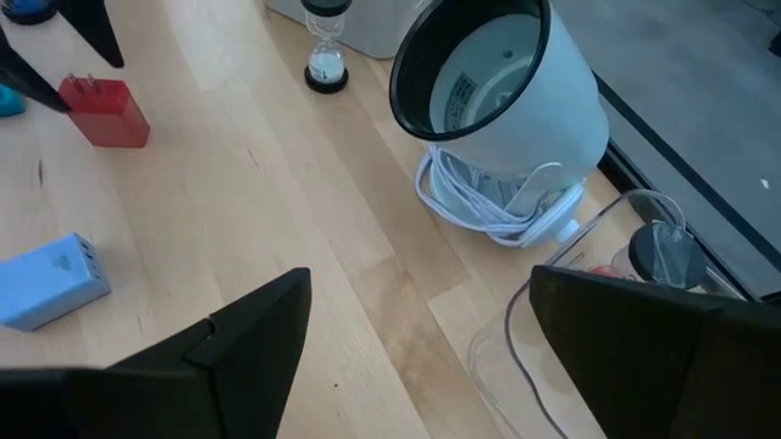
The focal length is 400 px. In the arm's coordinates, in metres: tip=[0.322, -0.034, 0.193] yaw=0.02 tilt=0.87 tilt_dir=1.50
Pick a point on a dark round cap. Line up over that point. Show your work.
Dark round cap: pixel (679, 248)
Spot straight below the gripper: (374, 381)
Error right in the image ≈ 0.188 m
Error up in the image ≈ 0.070 m
Image right, in the arm's axes = (cos(yaw), sin(yaw)) = (cos(0.02), sin(0.02)) = (1.000, 0.020)
Image up, in the arm's axes = (-sin(yaw), cos(yaw)) = (-0.020, 1.000)
Move = error right × image right + error up × image up = 0.188 × (1.000, 0.020) + 0.070 × (-0.020, 1.000) = (0.187, 0.074) m
Goal = tip + move = (0.322, -0.034) + (0.187, 0.074) = (0.509, 0.040) m
Distance to move = √(0.187² + 0.074²) = 0.201 m
Lined up before moving (within 0.02 m)? 0.201 ≥ 0.02, so no
